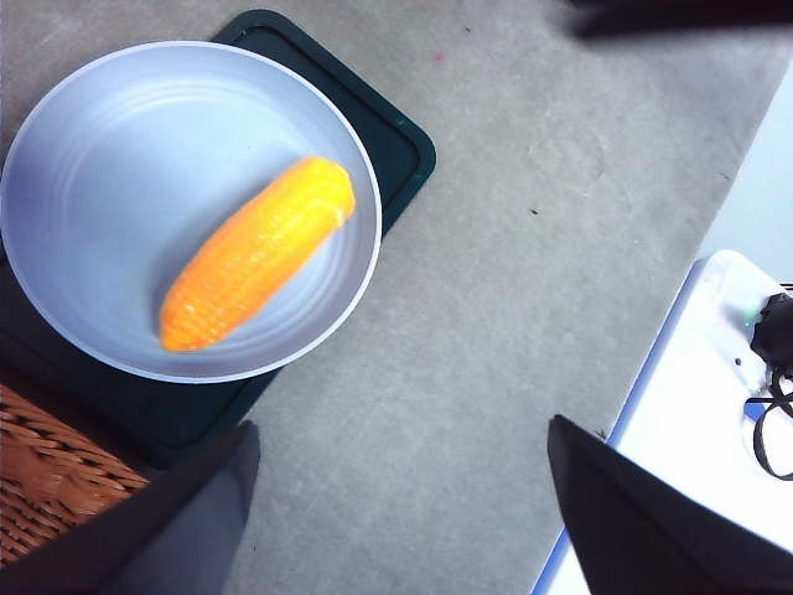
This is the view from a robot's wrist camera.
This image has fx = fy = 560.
(1) Say the brown wicker basket seen at x=58, y=480 is blown rightward. Does it drift toward the middle or the edge of the image?
Solution: the middle
(2) If the gripper moved right, as seen from its wrist camera, would that carry it toward the corn?
Solution: no
